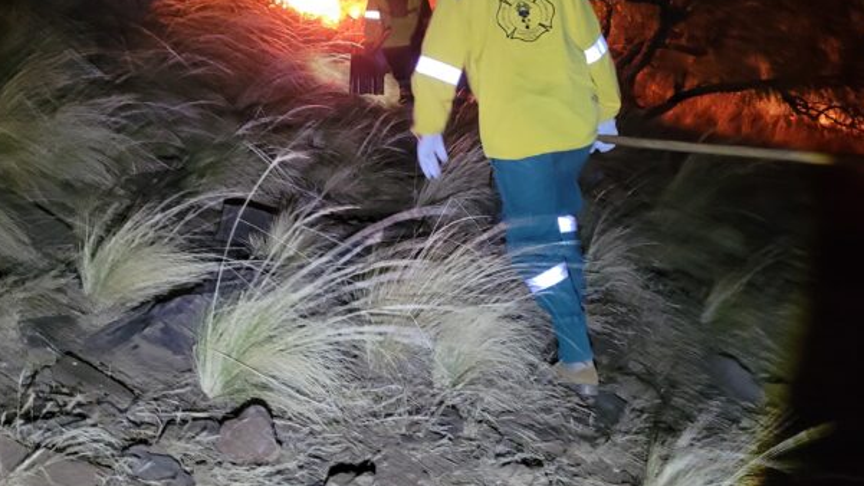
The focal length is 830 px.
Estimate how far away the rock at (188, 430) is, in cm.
271.3
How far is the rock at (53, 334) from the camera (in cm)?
297.3
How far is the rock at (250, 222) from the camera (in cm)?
419.1
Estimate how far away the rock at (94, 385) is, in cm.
278.6
